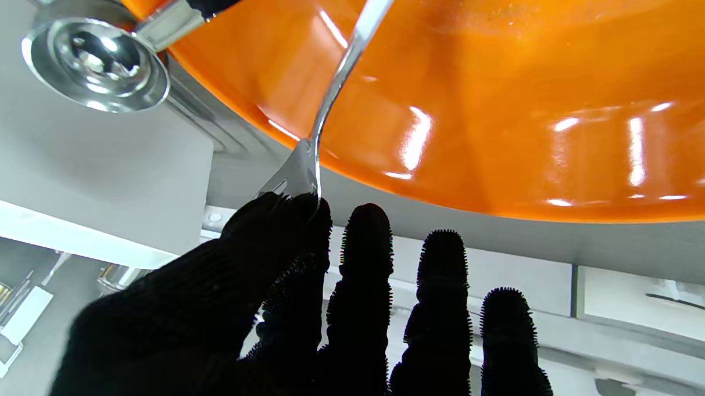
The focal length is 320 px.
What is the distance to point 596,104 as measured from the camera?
109 mm

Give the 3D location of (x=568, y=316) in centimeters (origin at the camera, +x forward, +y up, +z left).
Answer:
(30.6, -11.5, -20.9)

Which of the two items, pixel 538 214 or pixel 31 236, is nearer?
pixel 538 214

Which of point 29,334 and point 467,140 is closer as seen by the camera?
point 467,140

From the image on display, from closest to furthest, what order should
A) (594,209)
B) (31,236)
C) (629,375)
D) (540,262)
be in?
(594,209) < (31,236) < (629,375) < (540,262)

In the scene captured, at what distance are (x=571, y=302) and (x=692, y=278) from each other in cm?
9.7

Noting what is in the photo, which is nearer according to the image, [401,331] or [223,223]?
[401,331]

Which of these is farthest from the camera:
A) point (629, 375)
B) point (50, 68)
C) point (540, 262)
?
point (540, 262)

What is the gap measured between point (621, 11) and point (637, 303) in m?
0.314

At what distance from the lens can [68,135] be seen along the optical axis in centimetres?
13.9

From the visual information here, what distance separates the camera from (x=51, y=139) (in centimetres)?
13.2

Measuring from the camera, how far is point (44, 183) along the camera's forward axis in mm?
126

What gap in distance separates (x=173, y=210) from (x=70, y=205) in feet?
0.178

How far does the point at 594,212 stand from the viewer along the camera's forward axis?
4.44 inches

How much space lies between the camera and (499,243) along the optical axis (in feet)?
1.087

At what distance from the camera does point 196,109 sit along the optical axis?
23.6cm

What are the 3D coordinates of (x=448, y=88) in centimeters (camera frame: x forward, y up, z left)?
(12.3, 4.1, -3.6)

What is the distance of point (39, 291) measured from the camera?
595mm

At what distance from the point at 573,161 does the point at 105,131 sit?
207 millimetres

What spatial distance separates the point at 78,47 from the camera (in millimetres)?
81

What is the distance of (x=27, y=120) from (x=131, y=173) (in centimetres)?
4.6

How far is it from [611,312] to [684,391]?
0.073 meters

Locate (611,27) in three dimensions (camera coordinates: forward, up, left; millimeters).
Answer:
(100, 52, -79)
